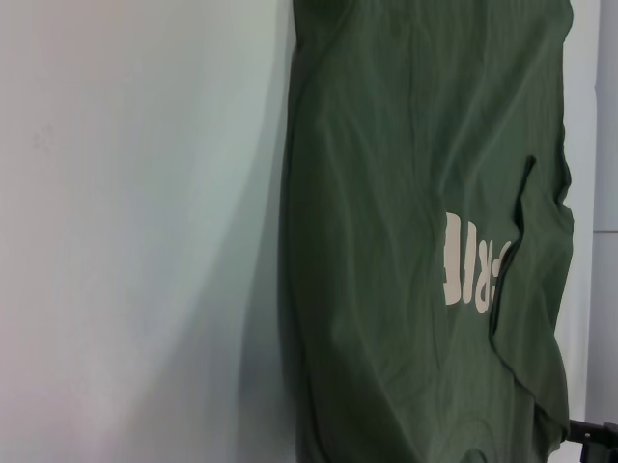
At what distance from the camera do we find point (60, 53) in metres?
0.13

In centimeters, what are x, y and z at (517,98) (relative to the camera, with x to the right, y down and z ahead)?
(15.7, -10.0, 43.4)

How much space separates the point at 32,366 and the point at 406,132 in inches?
7.92

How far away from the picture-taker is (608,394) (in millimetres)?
814

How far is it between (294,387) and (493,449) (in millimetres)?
256

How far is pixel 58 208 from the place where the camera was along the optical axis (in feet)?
0.44

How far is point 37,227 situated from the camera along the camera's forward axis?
13.0 centimetres

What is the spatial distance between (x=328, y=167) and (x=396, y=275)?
0.07 meters

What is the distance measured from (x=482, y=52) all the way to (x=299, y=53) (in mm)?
206

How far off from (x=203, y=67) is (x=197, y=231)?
0.05m

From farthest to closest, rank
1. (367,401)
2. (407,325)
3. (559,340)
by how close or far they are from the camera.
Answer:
(559,340) → (407,325) → (367,401)

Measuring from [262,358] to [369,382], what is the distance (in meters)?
0.04

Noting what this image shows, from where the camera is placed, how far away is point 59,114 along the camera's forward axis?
134 millimetres

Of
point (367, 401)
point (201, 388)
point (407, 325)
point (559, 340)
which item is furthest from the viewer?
point (559, 340)

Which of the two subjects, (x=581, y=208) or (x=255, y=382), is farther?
(x=581, y=208)

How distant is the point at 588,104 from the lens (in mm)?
770

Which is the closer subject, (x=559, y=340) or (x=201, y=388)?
(x=201, y=388)

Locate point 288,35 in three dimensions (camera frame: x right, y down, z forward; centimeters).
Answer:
(-0.5, -7.1, 21.0)

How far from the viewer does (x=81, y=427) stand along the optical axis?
0.460 ft

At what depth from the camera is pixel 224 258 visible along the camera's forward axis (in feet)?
0.60

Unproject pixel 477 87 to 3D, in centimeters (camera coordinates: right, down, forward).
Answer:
(10.9, -9.2, 36.9)

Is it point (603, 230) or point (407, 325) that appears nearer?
point (407, 325)

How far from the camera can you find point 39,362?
0.13 metres
